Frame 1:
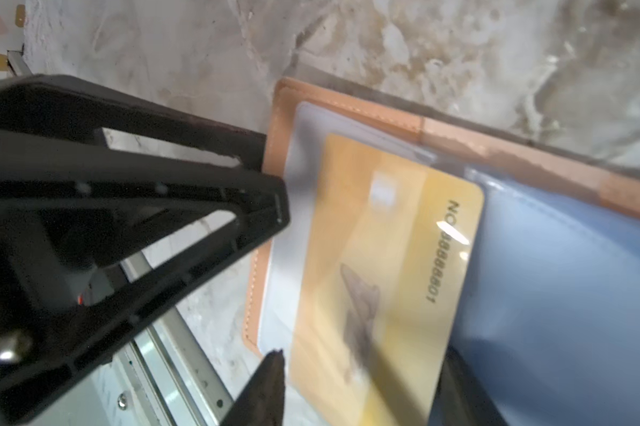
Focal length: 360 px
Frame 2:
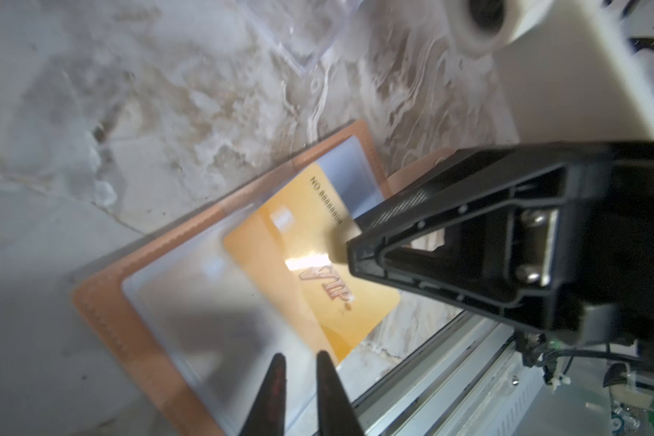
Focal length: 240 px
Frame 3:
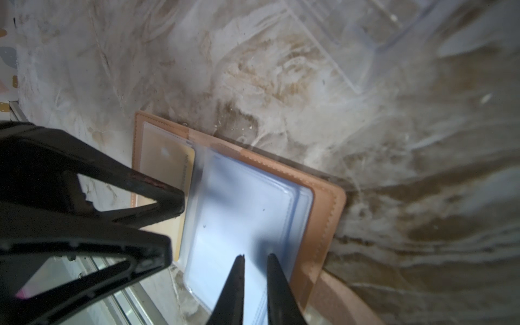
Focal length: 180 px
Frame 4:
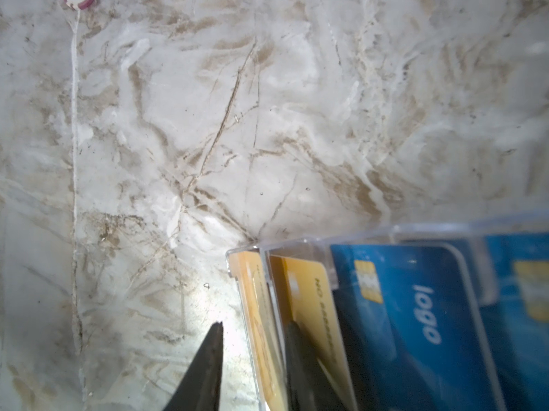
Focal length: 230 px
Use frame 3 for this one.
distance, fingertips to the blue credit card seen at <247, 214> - 0.024m.
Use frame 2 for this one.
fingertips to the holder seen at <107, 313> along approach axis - 0.008m.
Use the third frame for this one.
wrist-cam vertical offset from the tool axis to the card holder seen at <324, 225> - Up: 0.024m.
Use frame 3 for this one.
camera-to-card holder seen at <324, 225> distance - 0.085m.
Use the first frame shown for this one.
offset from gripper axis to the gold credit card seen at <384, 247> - Right: 0.007m / up: 0.024m.
